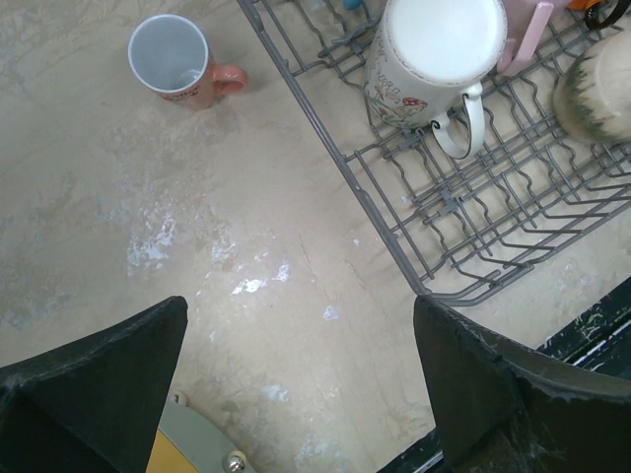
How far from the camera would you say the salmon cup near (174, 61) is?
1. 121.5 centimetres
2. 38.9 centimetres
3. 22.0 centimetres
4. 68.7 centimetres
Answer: 2
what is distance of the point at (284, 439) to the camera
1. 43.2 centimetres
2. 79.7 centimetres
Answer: 1
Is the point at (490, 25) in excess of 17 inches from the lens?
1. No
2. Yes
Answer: 1
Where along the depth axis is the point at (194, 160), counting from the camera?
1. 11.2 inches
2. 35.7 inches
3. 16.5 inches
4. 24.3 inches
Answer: 3
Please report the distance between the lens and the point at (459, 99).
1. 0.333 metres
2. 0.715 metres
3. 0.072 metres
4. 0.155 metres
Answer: 1
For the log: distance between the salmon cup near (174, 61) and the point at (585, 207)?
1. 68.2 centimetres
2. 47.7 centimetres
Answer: 2
